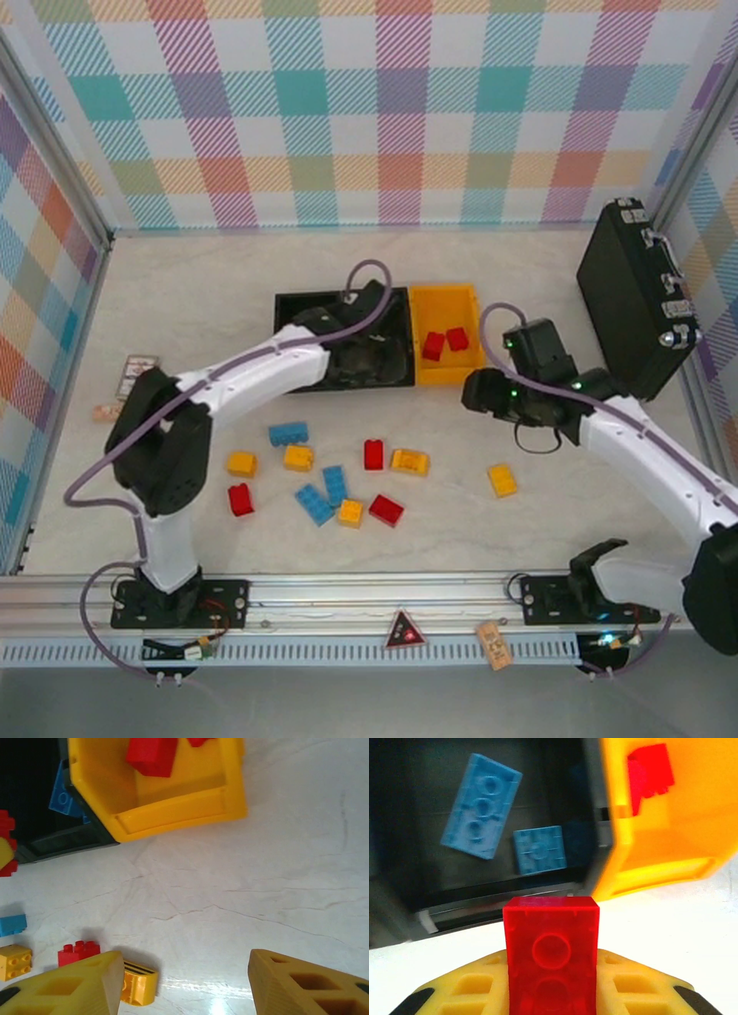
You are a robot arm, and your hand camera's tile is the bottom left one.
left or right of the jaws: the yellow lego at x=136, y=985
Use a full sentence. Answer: To center on the yellow lego at x=136, y=985, the arm must translate left.
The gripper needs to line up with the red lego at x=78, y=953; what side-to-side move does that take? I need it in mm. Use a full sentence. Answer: In the left-right direction, the red lego at x=78, y=953 is displaced from the claw by 109 millimeters left.
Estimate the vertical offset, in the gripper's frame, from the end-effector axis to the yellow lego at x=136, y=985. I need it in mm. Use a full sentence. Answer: In the wrist view, the vertical jog that puts the tool tip in line with the yellow lego at x=136, y=985 is 118 millimeters down.
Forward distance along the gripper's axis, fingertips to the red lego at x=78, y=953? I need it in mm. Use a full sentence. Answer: Only counting the approach direction, the red lego at x=78, y=953 is forward of the fingertip plane by 107 millimeters.
